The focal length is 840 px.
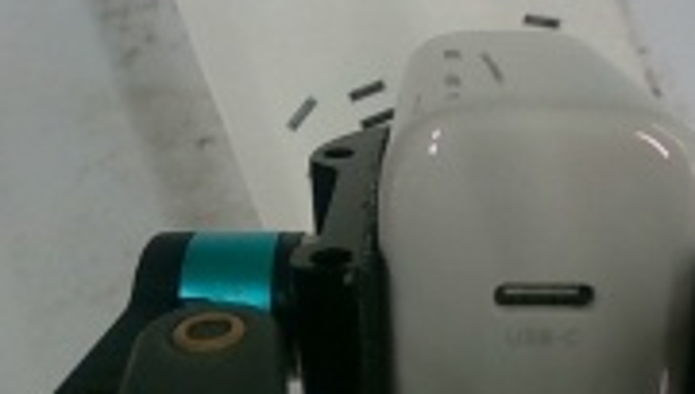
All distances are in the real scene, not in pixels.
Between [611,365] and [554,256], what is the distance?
0.56 inches

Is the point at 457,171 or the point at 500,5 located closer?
the point at 457,171

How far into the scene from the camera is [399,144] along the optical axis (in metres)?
0.088

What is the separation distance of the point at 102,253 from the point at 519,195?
14.4cm

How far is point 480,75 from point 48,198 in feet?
0.472

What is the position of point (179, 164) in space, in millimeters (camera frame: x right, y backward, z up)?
(-39, -207, 8)

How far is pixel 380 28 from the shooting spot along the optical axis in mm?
176

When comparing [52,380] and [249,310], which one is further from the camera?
[52,380]

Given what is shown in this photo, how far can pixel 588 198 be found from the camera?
85 mm

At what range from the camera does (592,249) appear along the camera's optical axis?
0.086 m

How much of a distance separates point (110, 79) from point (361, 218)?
0.434 ft

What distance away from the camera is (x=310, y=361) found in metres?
0.088

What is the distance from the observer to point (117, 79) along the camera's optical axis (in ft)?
0.688

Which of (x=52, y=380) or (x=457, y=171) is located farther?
(x=52, y=380)

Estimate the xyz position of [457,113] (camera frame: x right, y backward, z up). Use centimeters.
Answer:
(1.1, -8.6, 0.8)

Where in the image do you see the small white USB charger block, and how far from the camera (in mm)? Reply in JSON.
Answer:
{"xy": [542, 341], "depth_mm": 89}

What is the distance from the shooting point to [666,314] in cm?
8.7

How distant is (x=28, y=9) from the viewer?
21.2cm
